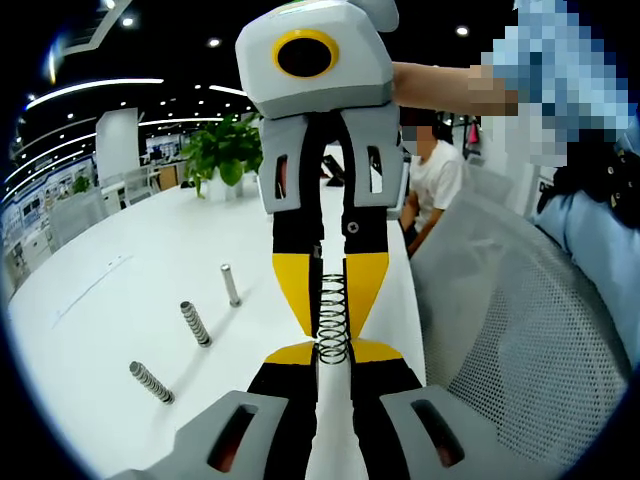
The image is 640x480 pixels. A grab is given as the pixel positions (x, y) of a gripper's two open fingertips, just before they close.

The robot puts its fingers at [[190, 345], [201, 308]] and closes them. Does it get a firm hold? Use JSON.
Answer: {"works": true}

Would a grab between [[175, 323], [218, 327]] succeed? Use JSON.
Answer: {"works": true}

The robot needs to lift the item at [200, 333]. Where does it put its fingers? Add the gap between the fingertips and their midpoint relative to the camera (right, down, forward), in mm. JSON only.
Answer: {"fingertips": [[182, 333], [210, 318]], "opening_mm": 38, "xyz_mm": [-140, 87, 178]}

